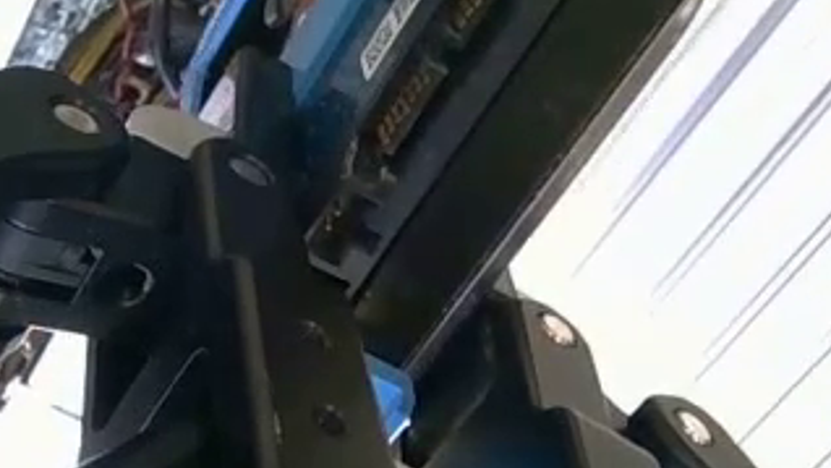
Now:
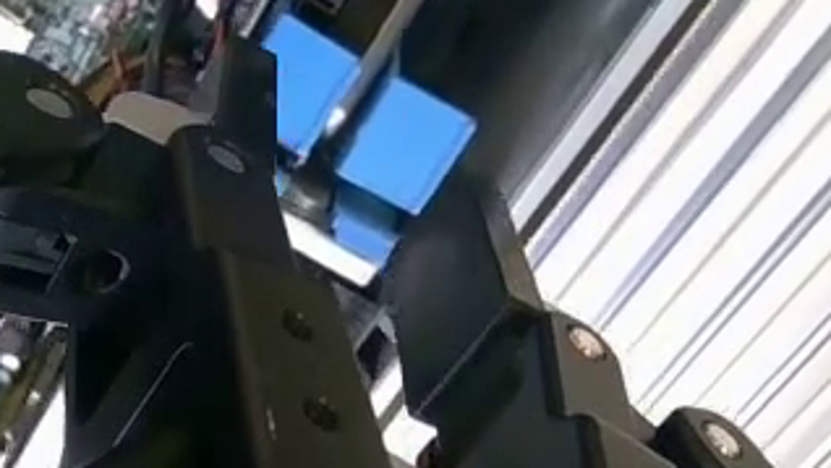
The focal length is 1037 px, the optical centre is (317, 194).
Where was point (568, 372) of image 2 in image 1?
on the gripper
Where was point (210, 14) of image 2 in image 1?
out of view
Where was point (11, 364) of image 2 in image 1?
hidden
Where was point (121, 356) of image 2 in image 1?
on the gripper
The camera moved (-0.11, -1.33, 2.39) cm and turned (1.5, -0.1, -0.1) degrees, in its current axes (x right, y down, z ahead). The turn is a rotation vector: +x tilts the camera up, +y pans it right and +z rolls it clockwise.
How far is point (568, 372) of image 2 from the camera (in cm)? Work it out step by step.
In image 1: it moves with the camera, so can't triangulate
Estimated depth ≈ 11.1 cm
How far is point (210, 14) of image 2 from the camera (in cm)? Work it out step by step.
In image 1: out of view, so can't triangulate
Estimated depth ≈ 31.0 cm
